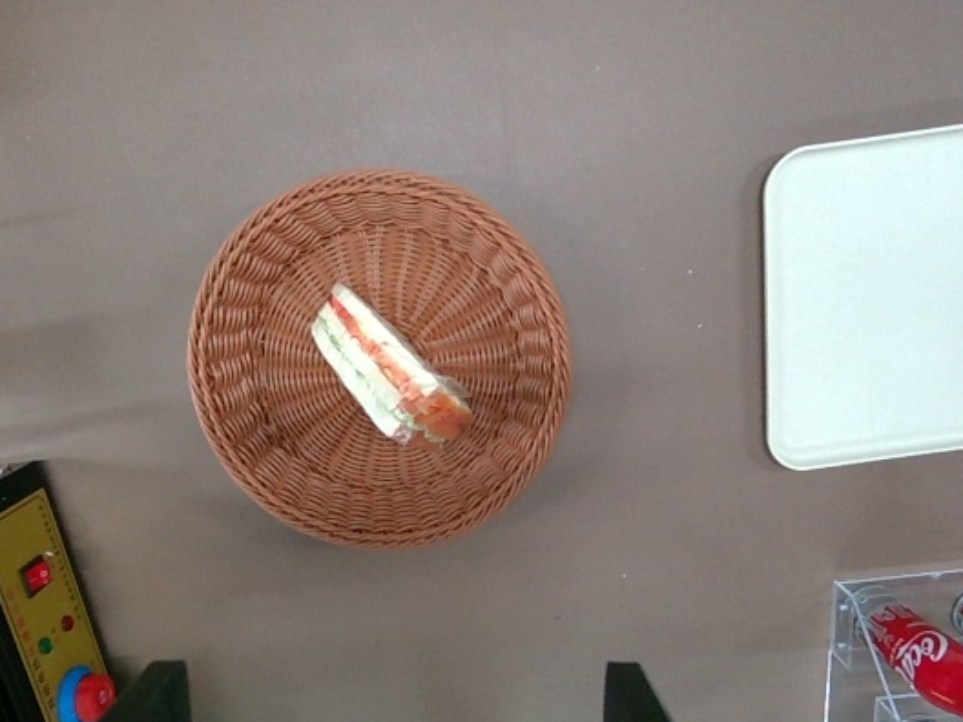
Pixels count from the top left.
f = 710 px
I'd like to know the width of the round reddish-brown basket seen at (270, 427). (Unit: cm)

29.0cm

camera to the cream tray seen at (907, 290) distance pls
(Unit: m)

0.579m

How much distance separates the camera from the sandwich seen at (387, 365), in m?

0.494m

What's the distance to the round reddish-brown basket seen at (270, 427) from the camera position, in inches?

23.4in

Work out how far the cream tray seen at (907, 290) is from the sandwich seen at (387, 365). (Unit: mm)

434mm

